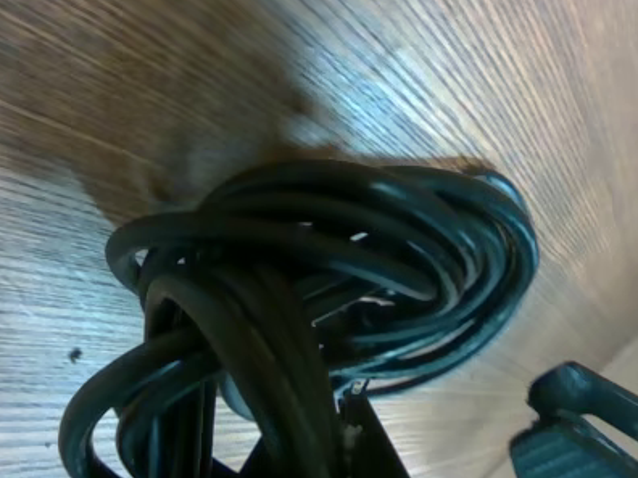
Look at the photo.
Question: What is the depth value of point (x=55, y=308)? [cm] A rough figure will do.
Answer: 13 centimeters or so.

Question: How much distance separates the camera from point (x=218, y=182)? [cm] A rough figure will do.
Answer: Approximately 13 centimeters.

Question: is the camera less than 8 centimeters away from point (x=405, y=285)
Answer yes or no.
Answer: No.

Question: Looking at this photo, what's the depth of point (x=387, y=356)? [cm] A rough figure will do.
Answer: Close to 14 centimeters.

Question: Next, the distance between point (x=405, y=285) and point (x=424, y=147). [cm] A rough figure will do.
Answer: Close to 7 centimeters.

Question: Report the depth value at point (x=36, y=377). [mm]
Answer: Approximately 143 millimeters.

